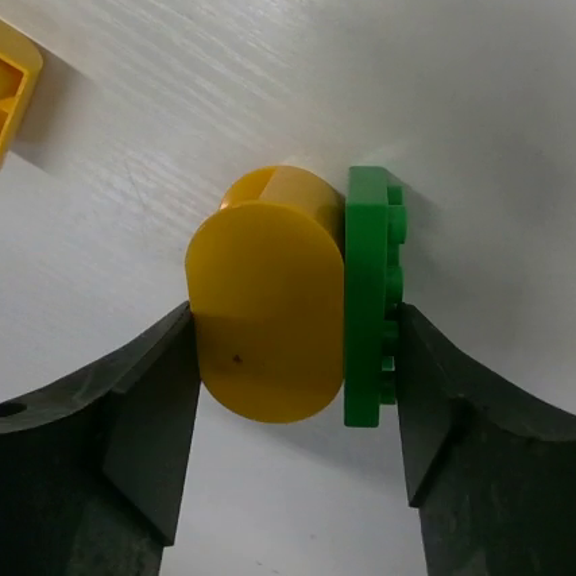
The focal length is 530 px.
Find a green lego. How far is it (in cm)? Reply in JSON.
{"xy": [375, 217], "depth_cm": 11.8}
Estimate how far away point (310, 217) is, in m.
0.120
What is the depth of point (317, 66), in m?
0.136
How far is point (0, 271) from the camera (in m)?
0.168
